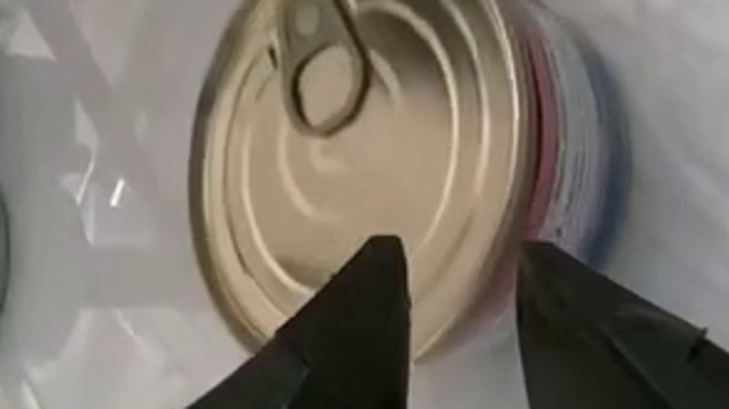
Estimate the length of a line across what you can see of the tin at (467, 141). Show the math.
Real span ≈ 9.0 cm
Edges: (196, 121), (616, 153)
Span in pixels = √((616 - 196)² + (153 - 121)²) = 421 px
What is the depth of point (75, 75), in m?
0.320
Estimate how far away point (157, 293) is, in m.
0.258
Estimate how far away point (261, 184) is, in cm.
16.2
